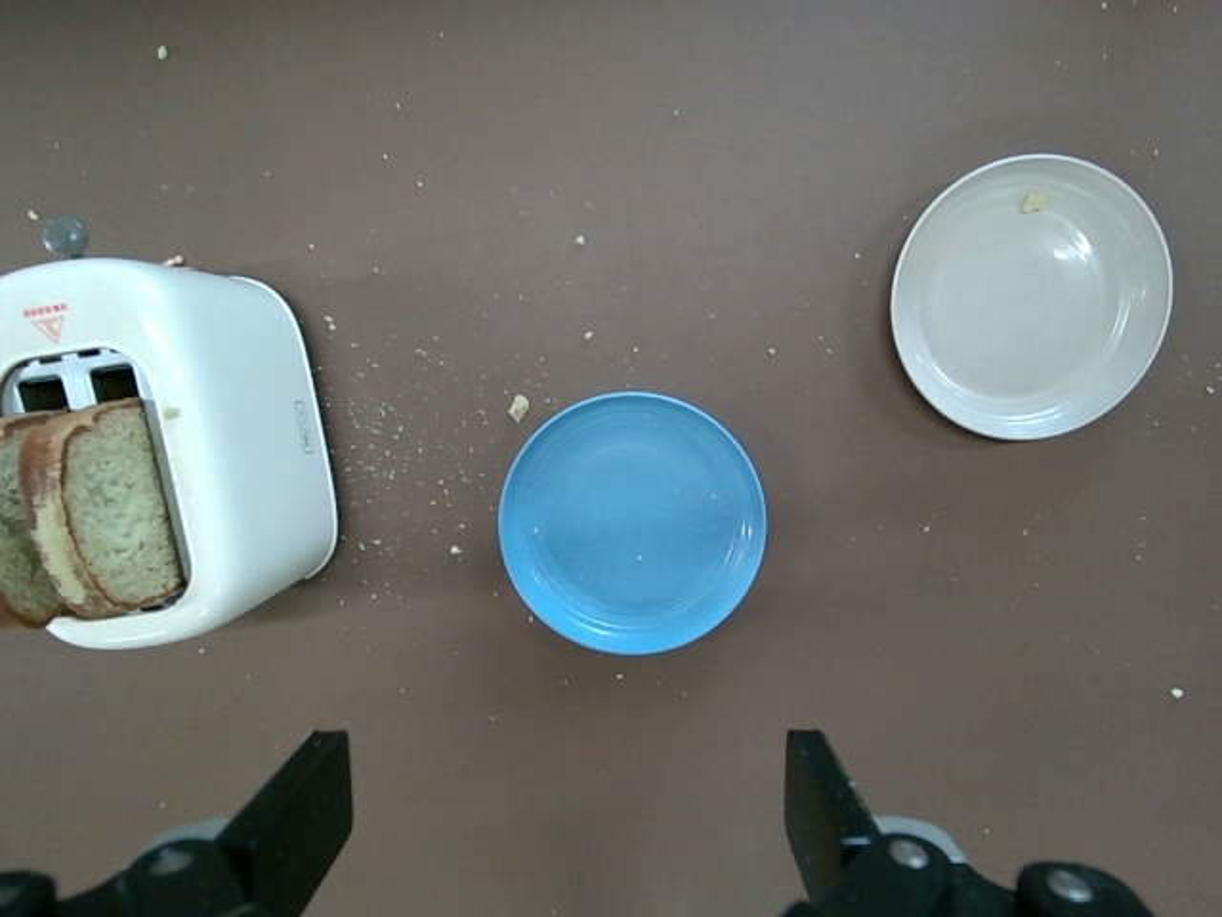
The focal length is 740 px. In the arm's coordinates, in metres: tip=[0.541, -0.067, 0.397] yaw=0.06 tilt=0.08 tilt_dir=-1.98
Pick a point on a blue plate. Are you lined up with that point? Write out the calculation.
Blue plate: pixel (634, 516)
Spot straight below the gripper: (624, 463)
Offset right in the picture ~ 0.008 m
Offset up in the picture ~ -0.042 m
Picture right, in the arm's axes = (cos(yaw), sin(yaw)) = (cos(0.06), sin(0.06)) = (0.998, 0.060)
Picture up, in the arm's axes = (-sin(yaw), cos(yaw)) = (-0.060, 0.998)
Move = offset right * picture right + offset up * picture up = 0.008 * (0.998, 0.060) + (-0.042) * (-0.060, 0.998) = (0.011, -0.041) m
Goal = tip + move = (0.541, -0.067) + (0.011, -0.041) = (0.552, -0.108) m
Distance to move = sqrt(0.011**2 + (-0.041)**2) = 0.042 m
Lined up (within 0.02 m)? 0.042 >= 0.02, so no
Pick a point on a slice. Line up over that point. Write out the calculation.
Slice: pixel (90, 482)
Spot straight below the gripper: (624, 463)
Offset right in the picture ~ -0.258 m
Offset up in the picture ~ 0.026 m (measured parallel to the ground, though from here the point appears below the landing spot)
Picture right, in the arm's axes = (cos(yaw), sin(yaw)) = (cos(0.06), sin(0.06)) = (0.998, 0.060)
Picture up, in the arm's axes = (-sin(yaw), cos(yaw)) = (-0.060, 0.998)
Move = offset right * picture right + offset up * picture up = -0.258 * (0.998, 0.060) + 0.026 * (-0.060, 0.998) = (-0.259, 0.010) m
Goal = tip + move = (0.541, -0.067) + (-0.259, 0.010) = (0.282, -0.057) m
Distance to move = sqrt((-0.259)**2 + 0.010**2) = 0.259 m
Lined up before the move (within 0.02 m)? 0.259 >= 0.02, so no
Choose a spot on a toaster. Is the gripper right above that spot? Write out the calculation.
Toaster: pixel (96, 329)
Spot straight below the gripper: (624, 463)
Offset right in the picture ~ -0.281 m
Offset up in the picture ~ 0.101 m
Picture right, in the arm's axes = (cos(yaw), sin(yaw)) = (cos(0.06), sin(0.06)) = (0.998, 0.060)
Picture up, in the arm's axes = (-sin(yaw), cos(yaw)) = (-0.060, 0.998)
Move = offset right * picture right + offset up * picture up = -0.281 * (0.998, 0.060) + 0.101 * (-0.060, 0.998) = (-0.286, 0.084) m
Goal = tip + move = (0.541, -0.067) + (-0.286, 0.084) = (0.255, 0.017) m
Distance to move = sqrt((-0.286)**2 + 0.084**2) = 0.298 m
Lined up (within 0.02 m)? 0.298 >= 0.02, so no
